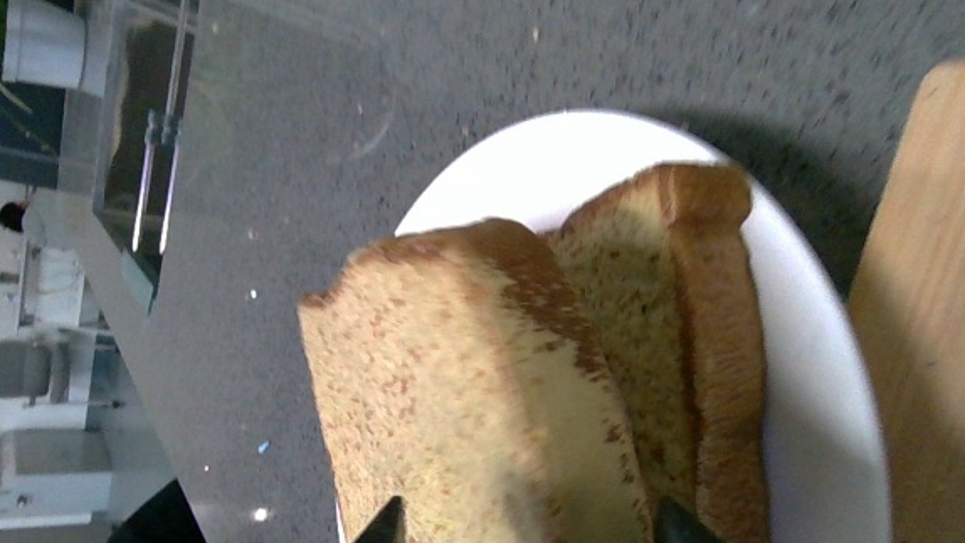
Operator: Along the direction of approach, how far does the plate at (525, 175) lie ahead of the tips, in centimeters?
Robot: Close to 10.9 centimeters.
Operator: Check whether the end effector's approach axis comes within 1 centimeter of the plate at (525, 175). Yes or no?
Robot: no
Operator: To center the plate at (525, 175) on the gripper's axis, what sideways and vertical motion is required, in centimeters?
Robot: It's 0.9 centimeters right and 2.3 centimeters up.
